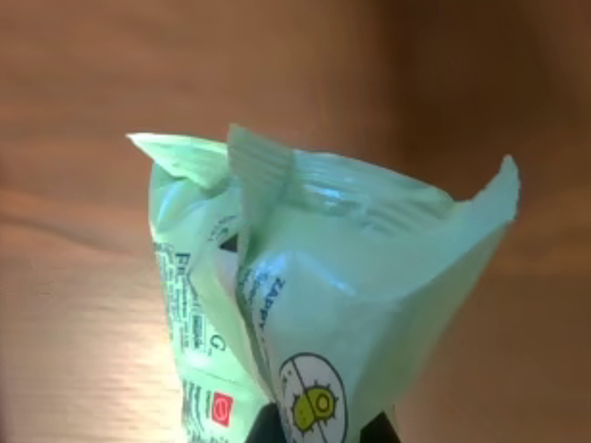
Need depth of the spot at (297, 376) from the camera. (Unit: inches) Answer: 3.1 inches
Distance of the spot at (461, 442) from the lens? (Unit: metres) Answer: 0.261 metres
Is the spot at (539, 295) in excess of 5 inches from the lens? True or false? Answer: True
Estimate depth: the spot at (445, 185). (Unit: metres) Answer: 0.237 metres
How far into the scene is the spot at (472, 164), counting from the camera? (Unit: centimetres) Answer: 23.5 centimetres
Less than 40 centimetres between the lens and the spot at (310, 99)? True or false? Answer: True
